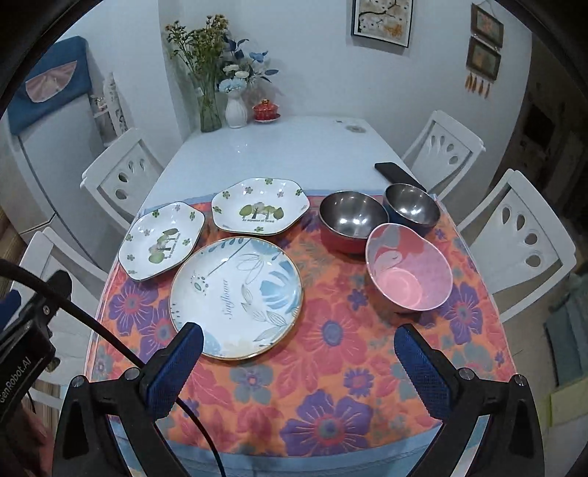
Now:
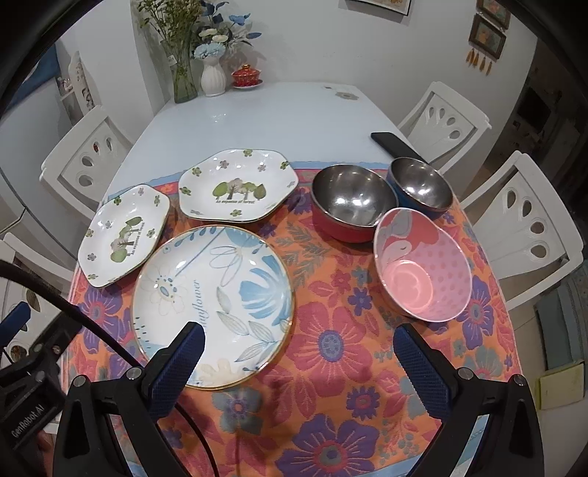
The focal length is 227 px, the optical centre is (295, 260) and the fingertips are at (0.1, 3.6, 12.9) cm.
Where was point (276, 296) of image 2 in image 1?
[290, 292]
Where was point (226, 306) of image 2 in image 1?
[249, 299]
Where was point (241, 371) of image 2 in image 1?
[257, 347]
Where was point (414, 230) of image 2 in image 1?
[403, 243]
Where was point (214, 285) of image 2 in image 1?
[240, 283]
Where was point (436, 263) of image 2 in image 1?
[423, 270]
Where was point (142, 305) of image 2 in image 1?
[178, 295]
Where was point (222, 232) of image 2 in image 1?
[248, 243]
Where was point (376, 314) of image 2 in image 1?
[371, 310]
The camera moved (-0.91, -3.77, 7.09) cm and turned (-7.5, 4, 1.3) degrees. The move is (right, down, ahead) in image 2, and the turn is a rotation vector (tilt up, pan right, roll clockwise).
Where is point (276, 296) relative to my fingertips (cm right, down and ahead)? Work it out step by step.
Match in image 1: (290, 292)
Lens distortion: small
Corrected for the turn = (290, 292) rotated by (7.5, -4, -1.3) degrees = (275, 262)
Shift in y = 262 - 296 = -34 px
Pixels from centre = 262 - 260 = 2 px
Depth = (focal length · move down - pixels from centre · move ahead) / shift = (227 · (-3.77) - 2 · 7.09) / (-34) = (-855.79 - 14.18) / (-34) = -869.97 / (-34) = 25.6 cm
Right of the camera = (x - centre x) · depth / focal length = (276 - 295) · 25.6 / 227 = -2.1 cm
Down from the camera = (y - centre y) · depth / focal length = (296 - 260) · 25.6 / 227 = 4.1 cm
Offset = (right, down, depth) - fingertips = (-2.1, 4.1, 25.6) - (0.1, 3.6, 12.9) = (-2.2, 0.5, 12.7) cm
If I closed now, would that point be between the fingertips? no
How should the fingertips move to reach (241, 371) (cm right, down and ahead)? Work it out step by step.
Match in image 1: (257, 347)
Lens distortion: too large to triangulate
Estimated depth ≈ 20.7 cm
Right of the camera ≈ -5.6 cm
Down from the camera ≈ 11.3 cm
Offset = (right, down, depth) - fingertips = (-5.6, 11.3, 20.7) - (0.1, 3.6, 12.9) = (-5.7, 7.7, 7.8) cm
If I closed now, would that point be between the fingertips? no
